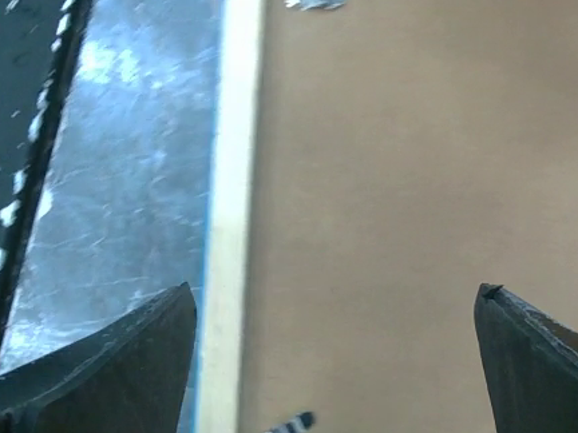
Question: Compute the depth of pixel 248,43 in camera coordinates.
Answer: Roughly 24.3 cm from the viewpoint.

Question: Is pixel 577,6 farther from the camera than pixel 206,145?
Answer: Yes

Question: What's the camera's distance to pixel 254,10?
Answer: Depth: 24.5 cm.

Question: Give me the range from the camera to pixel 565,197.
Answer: It's roughly 27.0 cm from the lens.

